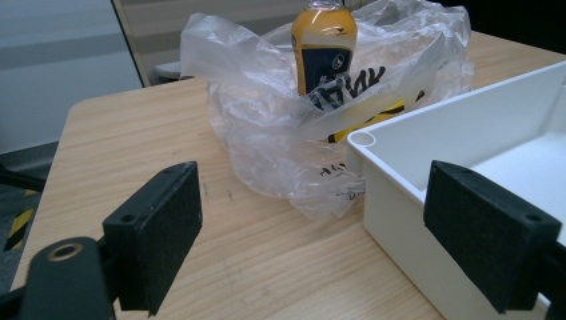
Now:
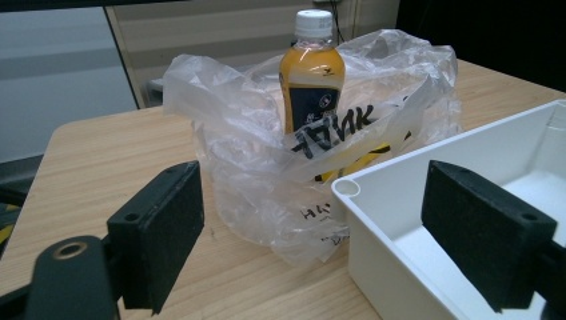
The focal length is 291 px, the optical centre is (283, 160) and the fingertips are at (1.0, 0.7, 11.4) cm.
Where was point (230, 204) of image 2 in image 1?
[247, 165]
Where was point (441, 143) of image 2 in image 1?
[454, 99]
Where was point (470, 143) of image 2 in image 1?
[483, 101]
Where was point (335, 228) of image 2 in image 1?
[350, 184]
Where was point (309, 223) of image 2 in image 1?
[324, 178]
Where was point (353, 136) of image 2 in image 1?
[367, 91]
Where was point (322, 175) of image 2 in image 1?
[335, 135]
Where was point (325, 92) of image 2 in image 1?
[337, 53]
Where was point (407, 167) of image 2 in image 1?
[422, 122]
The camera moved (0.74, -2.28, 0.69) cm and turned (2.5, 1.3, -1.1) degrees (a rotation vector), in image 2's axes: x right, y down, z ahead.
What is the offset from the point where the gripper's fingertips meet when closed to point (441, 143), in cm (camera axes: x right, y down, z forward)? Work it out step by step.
Same point in image 1: (454, 99)
Lens distortion: small
Without the rotation = (454, 99) rotated by (-2.5, -1.3, 1.1) degrees = (445, 116)
Disparity in y = 116 - 143 = -27 px
Pixels from centre = 116 - 160 = -44 px
Depth = (focal length * move down - pixels from centre * move ahead) / disparity = (291 * (-2.28) - (-44) * 0.69) / (-27) = (-663.48 - (-30.36)) / (-27) = -633.12 / (-27) = 23.4 cm
Right of the camera = (x - centre x) * depth / focal length = (441 - 283) * 23.4 / 291 = 12.7 cm
Down from the camera = (y - centre y) * depth / focal length = (143 - 160) * 23.4 / 291 = -1.4 cm
Offset = (right, down, depth) - fingertips = (12.7, -1.4, 23.4) - (1.0, 0.7, 11.4) = (11.7, -2.1, 12.0) cm
Is that point where the fingertips would close? no
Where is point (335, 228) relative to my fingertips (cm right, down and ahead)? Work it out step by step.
Same point in image 1: (350, 184)
Lens distortion: small
Without the rotation = (350, 184) rotated by (-2.5, -1.3, 1.1) degrees = (343, 198)
Disparity in y = 198 - 228 = -30 px
Pixels from centre = 198 - 160 = 38 px
Depth = (focal length * move down - pixels from centre * move ahead) / disparity = (291 * (-2.28) - 38 * 0.69) / (-30) = (-663.48 - 26.22) / (-30) = -689.7 / (-30) = 23.0 cm
Right of the camera = (x - centre x) * depth / focal length = (335 - 283) * 23.0 / 291 = 4.1 cm
Down from the camera = (y - centre y) * depth / focal length = (228 - 160) * 23.0 / 291 = 5.4 cm
Offset = (right, down, depth) - fingertips = (4.1, 5.4, 23.0) - (1.0, 0.7, 11.4) = (3.1, 4.7, 11.6) cm
Is that point where the fingertips would close? no
